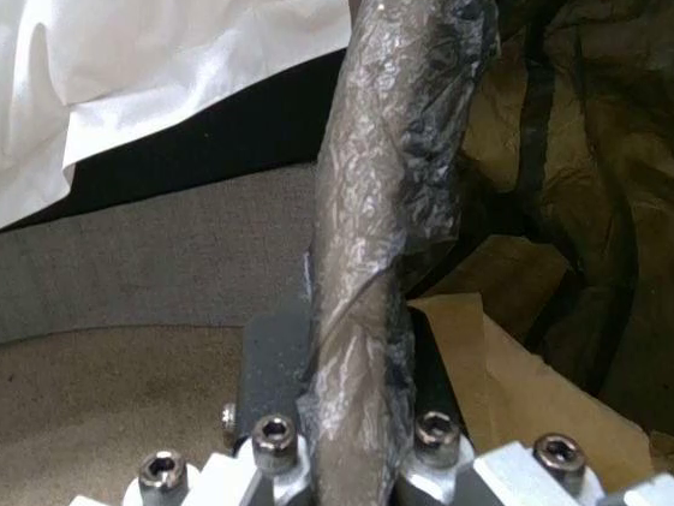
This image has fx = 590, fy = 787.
Operator: Please report the distance between the lens and the spot at pixel (10, 11). Use millimeters.
Robot: 387 mm
Operator: Please report the distance between the lens and the spot at pixel (94, 5). Use millimeters.
Robot: 377 mm
Operator: Please report the distance between the lens and the spot at pixel (669, 299). Use millimeters.
Robot: 239 mm
